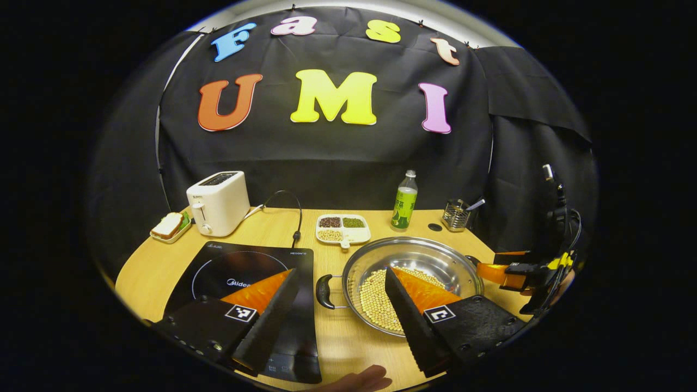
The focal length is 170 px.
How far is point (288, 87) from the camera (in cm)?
53.1
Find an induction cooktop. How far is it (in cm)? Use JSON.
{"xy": [228, 265], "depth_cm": 25.3}
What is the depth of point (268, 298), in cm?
8.9
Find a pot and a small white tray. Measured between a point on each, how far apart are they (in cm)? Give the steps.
Pot: at (410, 252), depth ≈ 33.4 cm
Small white tray: at (356, 234), depth ≈ 47.2 cm
Offset in the image plane ≈ 10.6 cm
Depth offset = 47.2 - 33.4 = 13.8 cm
Distance = √(offset in the image plane² + depth offset²) = √(10.6² + 13.8²) = 17.4 cm
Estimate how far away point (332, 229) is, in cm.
49.0
